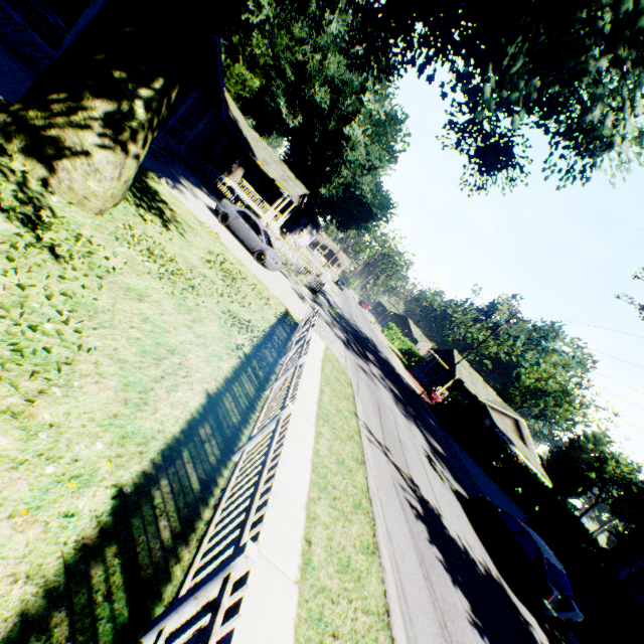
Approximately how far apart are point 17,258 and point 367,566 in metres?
7.47

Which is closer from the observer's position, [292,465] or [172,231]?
[292,465]

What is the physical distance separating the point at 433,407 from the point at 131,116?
31.6 metres

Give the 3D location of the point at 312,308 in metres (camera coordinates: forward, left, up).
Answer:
(21.55, 0.64, 0.91)

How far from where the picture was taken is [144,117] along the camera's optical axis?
7352 mm

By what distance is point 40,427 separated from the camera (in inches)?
130

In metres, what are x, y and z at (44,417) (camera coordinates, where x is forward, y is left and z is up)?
(3.41, 2.93, -1.01)

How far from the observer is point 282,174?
36.3m

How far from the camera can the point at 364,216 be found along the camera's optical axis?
41594mm

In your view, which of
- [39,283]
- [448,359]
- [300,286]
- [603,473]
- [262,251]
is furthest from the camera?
[603,473]

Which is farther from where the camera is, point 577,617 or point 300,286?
point 300,286

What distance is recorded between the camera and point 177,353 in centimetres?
607

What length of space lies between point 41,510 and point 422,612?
664 centimetres

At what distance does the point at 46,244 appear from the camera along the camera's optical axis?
17.9 ft

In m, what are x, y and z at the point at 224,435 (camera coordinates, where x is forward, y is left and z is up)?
(5.41, 1.63, -1.90)

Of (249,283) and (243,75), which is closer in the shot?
(249,283)

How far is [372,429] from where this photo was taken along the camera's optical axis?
1220 centimetres

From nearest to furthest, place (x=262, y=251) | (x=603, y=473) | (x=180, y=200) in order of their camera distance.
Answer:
(x=180, y=200) → (x=262, y=251) → (x=603, y=473)

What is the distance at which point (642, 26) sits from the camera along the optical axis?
457cm

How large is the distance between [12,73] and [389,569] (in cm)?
1728

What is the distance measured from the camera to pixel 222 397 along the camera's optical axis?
6152 millimetres

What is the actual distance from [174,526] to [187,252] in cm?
886

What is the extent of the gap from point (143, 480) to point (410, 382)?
110 ft
